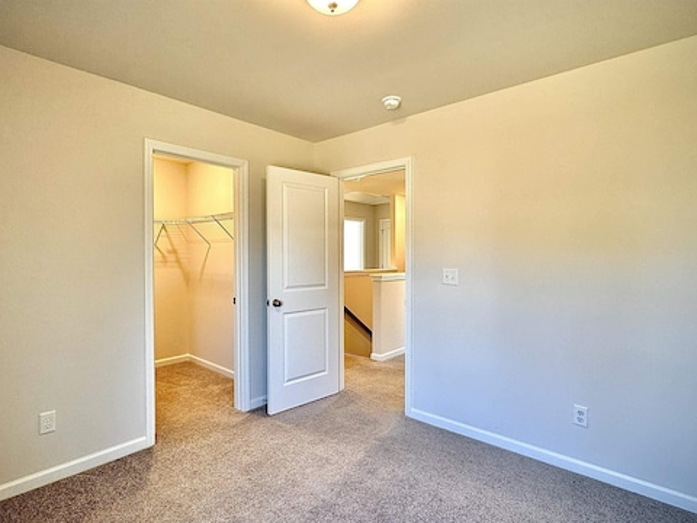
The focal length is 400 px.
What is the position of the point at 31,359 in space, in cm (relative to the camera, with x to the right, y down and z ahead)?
(-177, 55, 212)

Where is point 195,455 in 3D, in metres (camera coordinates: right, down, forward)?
(-1.00, 1.26, 2.52)

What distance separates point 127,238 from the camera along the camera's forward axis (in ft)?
8.21

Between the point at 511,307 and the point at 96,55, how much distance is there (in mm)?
2902

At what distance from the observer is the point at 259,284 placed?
3.36 meters

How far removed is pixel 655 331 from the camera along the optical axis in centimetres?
218

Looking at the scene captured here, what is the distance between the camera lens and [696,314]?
2.07 meters

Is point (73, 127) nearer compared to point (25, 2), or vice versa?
point (25, 2)

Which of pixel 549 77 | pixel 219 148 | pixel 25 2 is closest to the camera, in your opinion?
pixel 25 2

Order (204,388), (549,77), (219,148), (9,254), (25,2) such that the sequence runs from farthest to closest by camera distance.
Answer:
(204,388)
(219,148)
(549,77)
(9,254)
(25,2)

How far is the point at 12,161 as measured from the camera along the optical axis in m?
2.05

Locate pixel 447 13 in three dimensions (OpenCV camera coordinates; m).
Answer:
(0.44, -1.12, 1.80)

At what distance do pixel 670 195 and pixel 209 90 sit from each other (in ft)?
9.06

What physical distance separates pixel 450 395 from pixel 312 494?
130 centimetres

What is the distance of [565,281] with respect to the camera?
2463 millimetres

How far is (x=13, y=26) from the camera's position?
1.84 m

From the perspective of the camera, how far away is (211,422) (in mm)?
3019

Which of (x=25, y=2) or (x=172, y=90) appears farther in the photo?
(x=172, y=90)

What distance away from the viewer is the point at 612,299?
2.31 meters

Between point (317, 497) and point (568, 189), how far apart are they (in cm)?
229

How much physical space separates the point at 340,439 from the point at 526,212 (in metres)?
1.98

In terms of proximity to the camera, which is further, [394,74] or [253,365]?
[253,365]

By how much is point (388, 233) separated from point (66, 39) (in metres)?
7.08
